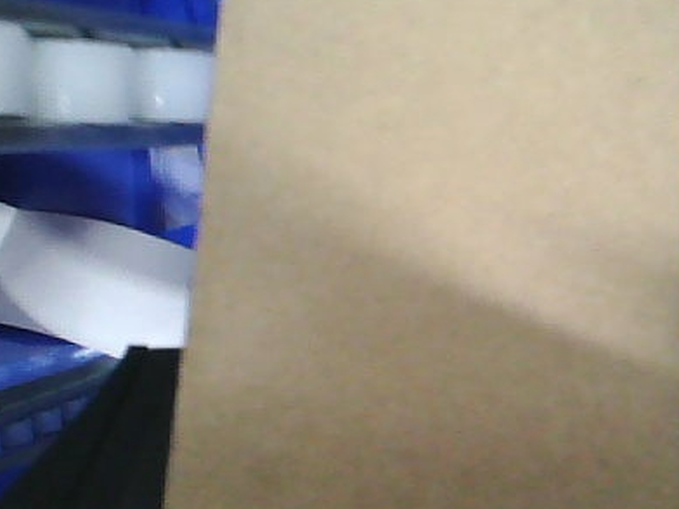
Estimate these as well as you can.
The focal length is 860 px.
How far does the camera sit from the tan box at column 446, row 127, in metres? Just the number.
0.087

How far does the spot at column 517, row 175 lie from the point of view of this shot, in metres? Just the number.
0.086

Find the depth of the spot at column 451, row 489. Give it in metres. Just the number.
0.085

Range to the spot at column 470, row 142, in metres? Just the number.
0.087

What's the camera's distance to the spot at column 213, row 293, in metres? Just the number.
0.091

